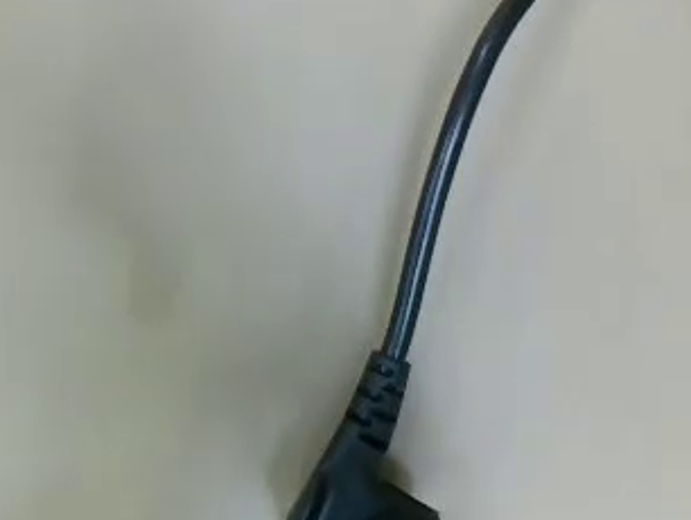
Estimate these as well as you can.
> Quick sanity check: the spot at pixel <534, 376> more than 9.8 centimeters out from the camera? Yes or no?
Yes
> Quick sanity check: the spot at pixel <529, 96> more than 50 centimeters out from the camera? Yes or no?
No
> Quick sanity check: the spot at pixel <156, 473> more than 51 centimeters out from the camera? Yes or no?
No
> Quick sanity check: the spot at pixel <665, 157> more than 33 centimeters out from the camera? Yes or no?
No
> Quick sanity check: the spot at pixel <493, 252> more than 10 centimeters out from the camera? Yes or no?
Yes
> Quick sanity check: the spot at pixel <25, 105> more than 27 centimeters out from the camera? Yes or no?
No
